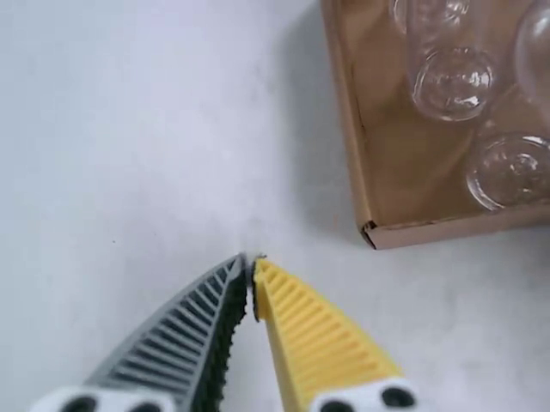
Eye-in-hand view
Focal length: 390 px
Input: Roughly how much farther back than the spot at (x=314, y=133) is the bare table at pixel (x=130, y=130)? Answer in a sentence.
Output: Relative to the spot at (x=314, y=133), the bare table at pixel (x=130, y=130) is further back by 4.2 cm.
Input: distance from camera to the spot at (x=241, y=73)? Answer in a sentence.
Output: Seen from the camera, the spot at (x=241, y=73) lies at a depth of 22.3 cm.
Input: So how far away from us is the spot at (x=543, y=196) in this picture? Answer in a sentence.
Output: Looking through the camera, the spot at (x=543, y=196) is about 15.5 cm away.
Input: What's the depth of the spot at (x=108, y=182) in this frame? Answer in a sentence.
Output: The estimated depth of the spot at (x=108, y=182) from the camera is 23.5 cm.
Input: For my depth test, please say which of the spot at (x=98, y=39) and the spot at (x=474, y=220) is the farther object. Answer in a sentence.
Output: Of the pair the spot at (x=98, y=39) and the spot at (x=474, y=220), the one farther out is the spot at (x=98, y=39).
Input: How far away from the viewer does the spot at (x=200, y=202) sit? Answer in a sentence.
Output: In this image, the depth of the spot at (x=200, y=202) is roughly 21.1 cm.
